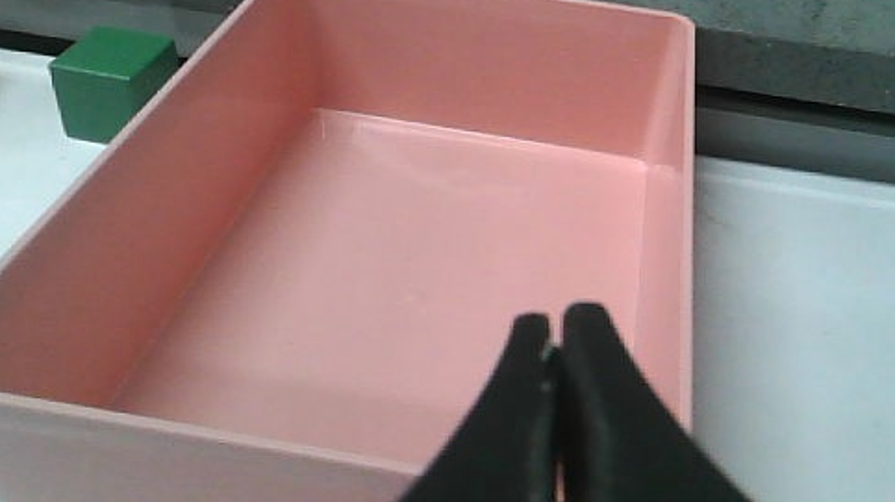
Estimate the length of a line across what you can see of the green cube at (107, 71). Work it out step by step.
Actual size ≈ 6.8 cm
Endpoints: (61, 121), (144, 33)
Apparent size = √((144 − 61)² + (121 − 33)²) = 121 px
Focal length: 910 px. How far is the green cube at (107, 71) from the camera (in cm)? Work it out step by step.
Depth = focal length × actual size ÷ apparent size = 910 × 6.8 ÷ 121 = 51.1 cm
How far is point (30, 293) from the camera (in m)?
0.326
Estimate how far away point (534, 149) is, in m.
0.572
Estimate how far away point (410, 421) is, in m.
0.397
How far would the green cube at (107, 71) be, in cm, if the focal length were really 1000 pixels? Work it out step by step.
Depth = focal length × actual size ÷ apparent size = 1000 × 6.8 ÷ 121 = 56.2 cm
